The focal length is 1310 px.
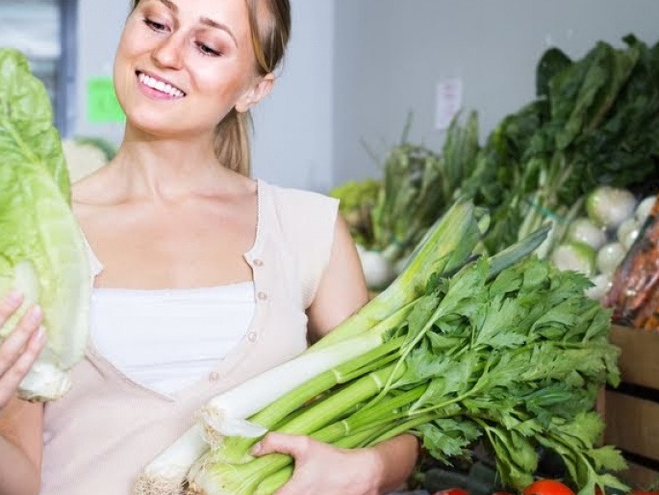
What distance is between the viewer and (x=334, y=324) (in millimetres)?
2234

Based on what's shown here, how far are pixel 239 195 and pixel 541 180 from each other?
160 centimetres

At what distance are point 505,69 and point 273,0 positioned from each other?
8.03ft

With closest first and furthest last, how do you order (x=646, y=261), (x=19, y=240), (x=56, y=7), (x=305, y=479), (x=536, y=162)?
1. (x=19, y=240)
2. (x=305, y=479)
3. (x=646, y=261)
4. (x=536, y=162)
5. (x=56, y=7)

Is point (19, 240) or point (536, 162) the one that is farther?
point (536, 162)

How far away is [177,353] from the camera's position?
1.99 m

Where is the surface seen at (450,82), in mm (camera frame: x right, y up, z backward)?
(445, 605, -4819)

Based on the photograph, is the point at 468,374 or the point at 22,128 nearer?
the point at 22,128

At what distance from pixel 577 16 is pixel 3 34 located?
3322mm

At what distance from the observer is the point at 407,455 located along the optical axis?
2.13 meters

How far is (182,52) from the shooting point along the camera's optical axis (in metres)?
1.93

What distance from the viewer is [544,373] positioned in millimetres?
2153

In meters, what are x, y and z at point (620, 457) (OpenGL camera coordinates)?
(0.51, -0.37, -2.28)

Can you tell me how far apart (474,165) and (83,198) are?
2.29m

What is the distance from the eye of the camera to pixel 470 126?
4.26 m

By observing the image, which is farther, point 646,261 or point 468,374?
point 646,261

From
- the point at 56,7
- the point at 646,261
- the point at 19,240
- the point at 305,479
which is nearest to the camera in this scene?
the point at 19,240

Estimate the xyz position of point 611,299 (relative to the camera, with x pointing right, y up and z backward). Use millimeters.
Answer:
(637, -116, -2965)

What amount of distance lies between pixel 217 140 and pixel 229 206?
15 cm

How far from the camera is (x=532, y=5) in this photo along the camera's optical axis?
423 cm

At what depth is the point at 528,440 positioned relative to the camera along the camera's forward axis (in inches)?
89.5

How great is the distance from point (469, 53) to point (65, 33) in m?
2.48

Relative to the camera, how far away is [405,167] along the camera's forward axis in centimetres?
472
